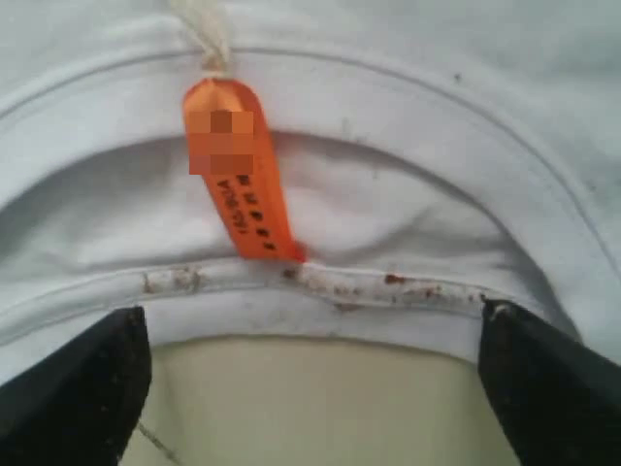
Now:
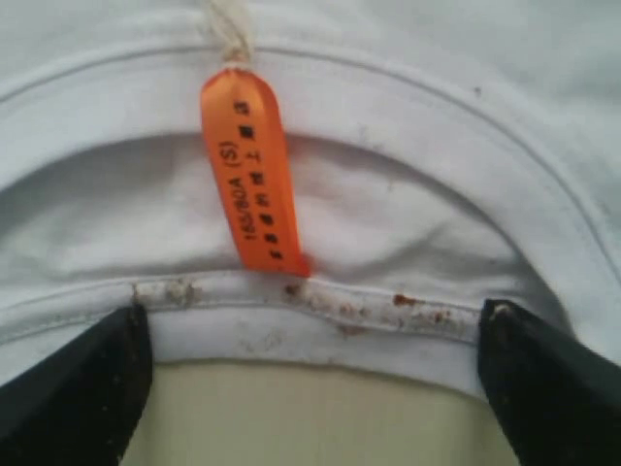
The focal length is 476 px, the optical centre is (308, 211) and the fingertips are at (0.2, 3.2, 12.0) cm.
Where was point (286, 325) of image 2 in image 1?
[287, 305]
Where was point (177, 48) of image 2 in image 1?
[160, 54]
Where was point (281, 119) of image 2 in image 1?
[265, 119]
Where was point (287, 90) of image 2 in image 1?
[270, 89]
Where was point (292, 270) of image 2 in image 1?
[287, 257]
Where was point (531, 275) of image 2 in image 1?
[516, 250]
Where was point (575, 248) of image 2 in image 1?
[560, 223]
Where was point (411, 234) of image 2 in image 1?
[399, 219]
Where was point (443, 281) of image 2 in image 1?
[433, 259]
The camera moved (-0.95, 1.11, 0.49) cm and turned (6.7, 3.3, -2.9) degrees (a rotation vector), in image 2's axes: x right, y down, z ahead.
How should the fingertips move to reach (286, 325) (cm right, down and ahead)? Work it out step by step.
Match in image 1: (287, 305)
Lens distortion: small
Corrected for the turn = (287, 305) rotated by (-6.7, -3.3, 2.9) degrees = (252, 363)
Disparity in y = 363 − 325 = 38 px
Pixels from centre = 363 − 211 = 152 px
Depth = (focal length × move down − pixels from centre × move ahead) / disparity = (476 × 1.11 − 152 × 0.49) / 38 = (528.36 − 74.48) / 38 = 453.88 / 38 = 11.9 cm
Right of the camera = (x − centre x) × depth / focal length = (286 − 308) × 11.9 / 476 = -0.6 cm
Down from the camera = (y − centre y) × depth / focal length = (325 − 211) × 11.9 / 476 = 2.9 cm
From the fingertips = (right, down, depth) − fingertips = (-0.6, 2.9, 11.9) − (0.2, 3.2, 12.0) = (-0.8, -0.3, -0.1) cm
Between the fingers? yes
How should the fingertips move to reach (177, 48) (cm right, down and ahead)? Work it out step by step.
Match in image 1: (160, 54)
Lens distortion: small
Corrected for the turn = (160, 54) rotated by (-6.7, -3.3, 2.9) degrees = (141, 104)
Disparity in y = 104 − 48 = 56 px
Pixels from centre = 104 − 211 = -107 px
Depth = (focal length × move down − pixels from centre × move ahead) / disparity = (476 × 1.11 − (-107) × 0.49) / 56 = (528.36 − (-52.43)) / 56 = 580.79 / 56 = 10.4 cm
Right of the camera = (x − centre x) × depth / focal length = (177 − 308) × 10.4 / 476 = -2.9 cm
Down from the camera = (y − centre y) × depth / focal length = (48 − 211) × 10.4 / 476 = -3.6 cm
From the fingertips = (right, down, depth) − fingertips = (-2.9, -3.6, 10.4) − (0.2, 3.2, 12.0) = (-3.1, -6.8, -1.6) cm
Between the fingers? no
